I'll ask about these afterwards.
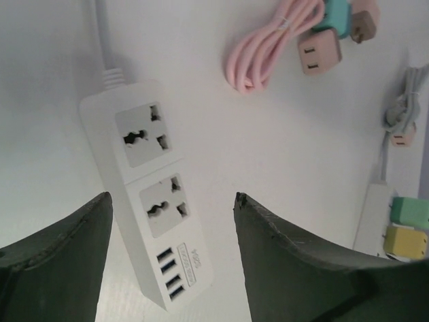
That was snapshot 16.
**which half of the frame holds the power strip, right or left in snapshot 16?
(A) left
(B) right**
A

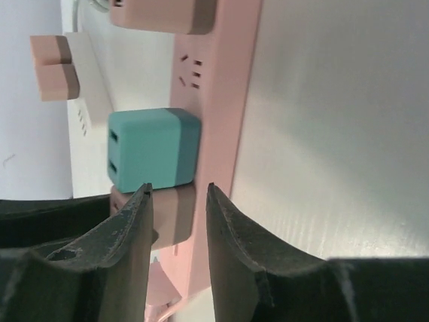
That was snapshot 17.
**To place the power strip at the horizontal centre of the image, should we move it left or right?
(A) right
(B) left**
A

